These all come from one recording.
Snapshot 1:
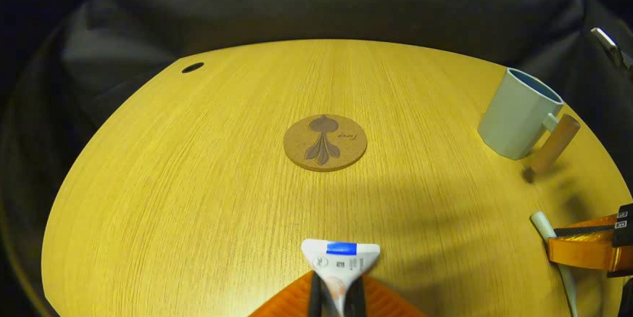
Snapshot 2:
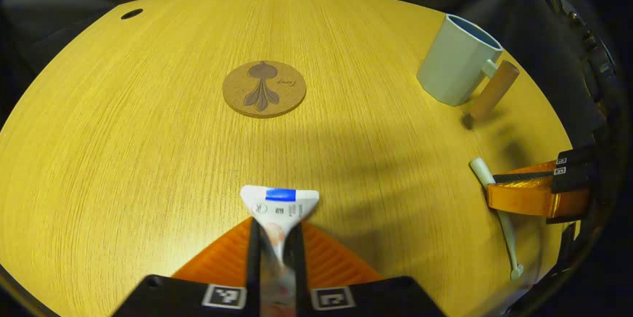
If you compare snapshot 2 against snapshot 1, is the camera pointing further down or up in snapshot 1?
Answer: up
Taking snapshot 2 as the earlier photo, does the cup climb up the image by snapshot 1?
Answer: no
